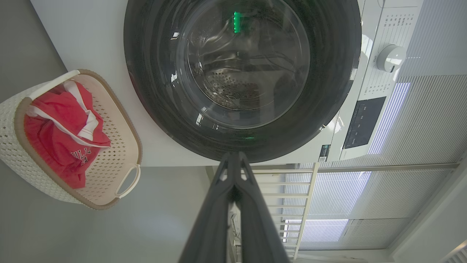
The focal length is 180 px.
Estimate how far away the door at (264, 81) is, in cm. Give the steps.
Physical size ≈ 49.1 cm
Edges: (132, 81), (348, 81)
Size in the image = 348 - 132 = 216 px
Distance = focal length · physical size / size in the image = 180 · 49.1 / 216 = 40.9 cm
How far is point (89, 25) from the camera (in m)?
0.386
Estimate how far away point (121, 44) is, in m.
0.407
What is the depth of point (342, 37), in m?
0.340
